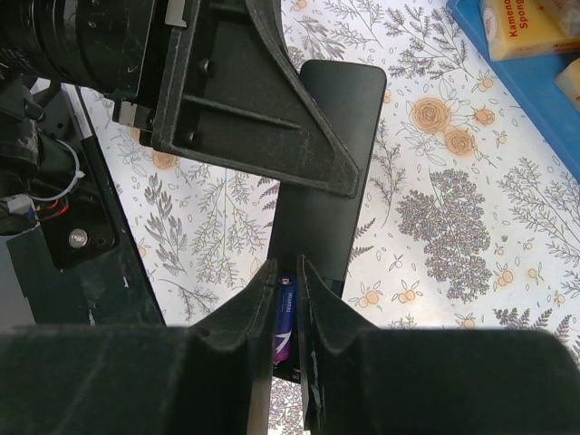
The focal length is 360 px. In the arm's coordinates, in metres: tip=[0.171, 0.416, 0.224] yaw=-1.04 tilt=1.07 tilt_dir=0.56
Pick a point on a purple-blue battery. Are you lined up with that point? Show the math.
Purple-blue battery: pixel (286, 285)
Where the gripper would land, going straight down: (289, 269)
Error right in the image ≈ 0.000 m
Error up in the image ≈ -0.007 m
Image right, in the arm's axes = (cos(yaw), sin(yaw)) = (cos(-1.04), sin(-1.04)) = (0.506, -0.862)
Image up, in the arm's axes = (-sin(yaw), cos(yaw)) = (0.862, 0.506)
Move = error right × image right + error up × image up = 0.000 × (0.506, -0.862) + (-0.007) × (0.862, 0.506) = (-0.006, -0.004) m
Target = tip + move = (0.171, 0.416) + (-0.006, -0.004) = (0.165, 0.412) m
Distance to move = √((-0.006)² + (-0.004)²) = 0.007 m
Lined up (within 0.02 m)? 0.007 < 0.02, so yes
